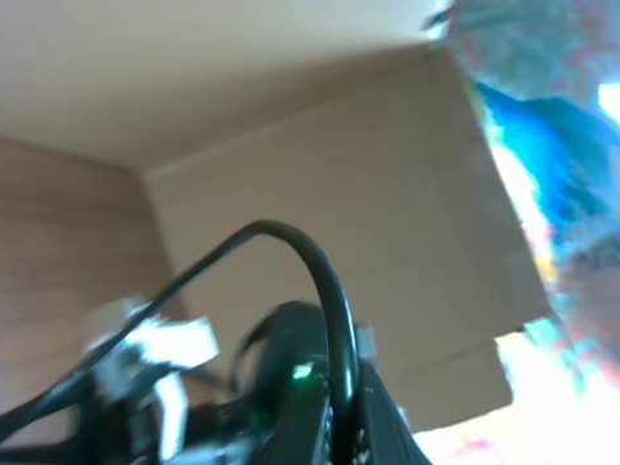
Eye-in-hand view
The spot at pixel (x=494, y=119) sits 2.23 meters from the camera.
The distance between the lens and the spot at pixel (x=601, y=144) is 2.11 meters.
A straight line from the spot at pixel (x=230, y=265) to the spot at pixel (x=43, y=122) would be 0.46 meters long.
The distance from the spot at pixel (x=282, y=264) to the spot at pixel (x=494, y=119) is 1.80 meters.
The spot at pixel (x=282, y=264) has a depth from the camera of 0.97 meters.
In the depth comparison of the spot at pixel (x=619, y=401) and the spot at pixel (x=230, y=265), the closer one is the spot at pixel (x=230, y=265).
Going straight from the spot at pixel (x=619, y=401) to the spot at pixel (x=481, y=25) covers 2.15 meters.
